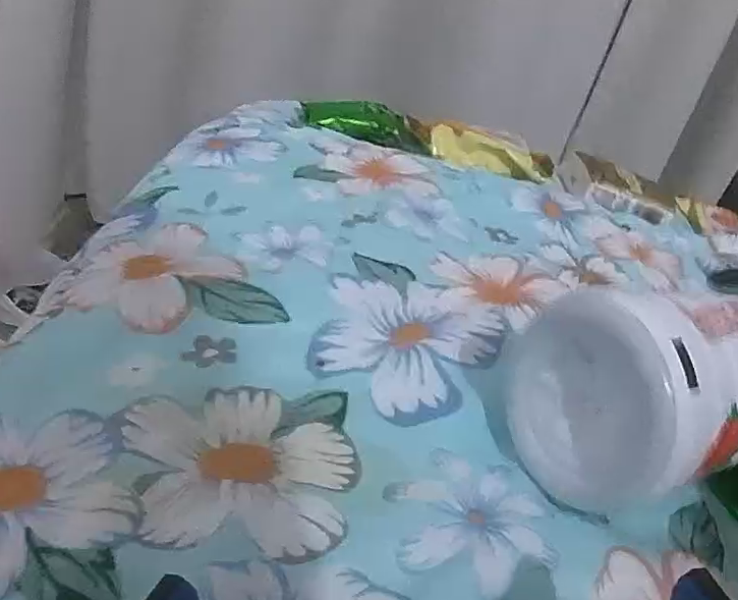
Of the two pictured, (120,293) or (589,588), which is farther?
(120,293)

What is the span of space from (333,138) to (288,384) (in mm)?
223

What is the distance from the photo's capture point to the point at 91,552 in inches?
5.04

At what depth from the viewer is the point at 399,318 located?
9.04 inches

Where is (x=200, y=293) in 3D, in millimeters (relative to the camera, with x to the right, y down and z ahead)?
(-60, -3, 217)

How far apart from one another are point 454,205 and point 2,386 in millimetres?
231

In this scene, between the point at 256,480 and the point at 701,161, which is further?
the point at 701,161

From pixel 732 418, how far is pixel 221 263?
185 millimetres

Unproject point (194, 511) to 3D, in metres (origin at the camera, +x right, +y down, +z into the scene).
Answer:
(-0.044, 0.050, 0.144)

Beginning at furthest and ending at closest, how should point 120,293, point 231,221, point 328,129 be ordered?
point 328,129, point 231,221, point 120,293

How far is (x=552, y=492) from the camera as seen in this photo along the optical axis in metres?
0.171

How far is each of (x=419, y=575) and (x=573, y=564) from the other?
0.148ft

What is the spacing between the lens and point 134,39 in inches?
37.93

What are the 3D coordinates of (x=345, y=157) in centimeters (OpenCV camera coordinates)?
(-1.4, -8.1, 35.0)

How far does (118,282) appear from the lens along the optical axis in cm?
21.8

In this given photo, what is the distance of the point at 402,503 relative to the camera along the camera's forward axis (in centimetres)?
15.9

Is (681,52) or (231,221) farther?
(681,52)

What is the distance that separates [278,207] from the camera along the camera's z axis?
283mm

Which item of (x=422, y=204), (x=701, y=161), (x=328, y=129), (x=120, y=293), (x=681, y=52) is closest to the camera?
(x=120, y=293)

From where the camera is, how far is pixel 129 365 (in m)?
0.182

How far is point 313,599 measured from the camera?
130mm

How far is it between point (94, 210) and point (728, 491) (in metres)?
1.193

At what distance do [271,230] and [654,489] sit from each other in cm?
18.3
